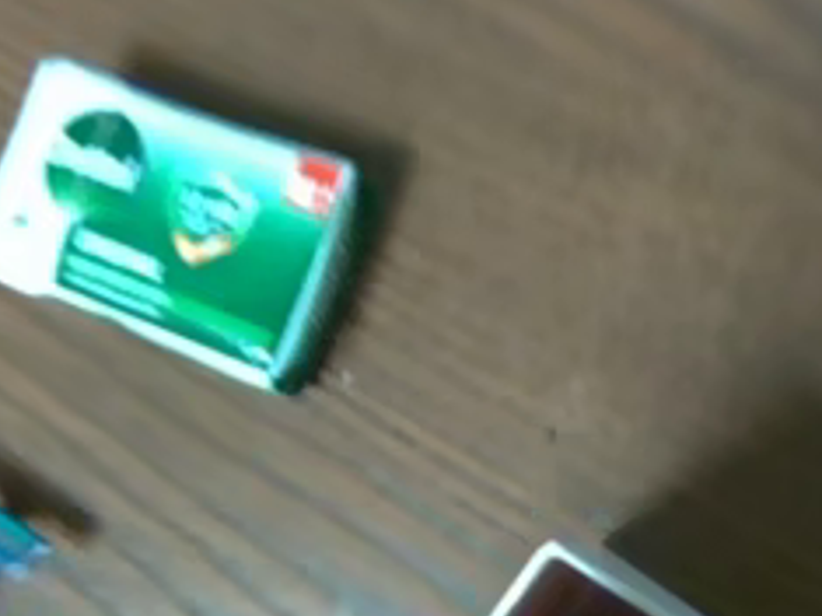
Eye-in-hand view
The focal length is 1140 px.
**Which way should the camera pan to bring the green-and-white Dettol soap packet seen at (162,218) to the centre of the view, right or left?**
Left

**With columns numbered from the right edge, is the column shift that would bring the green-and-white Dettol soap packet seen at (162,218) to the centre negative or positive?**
Negative

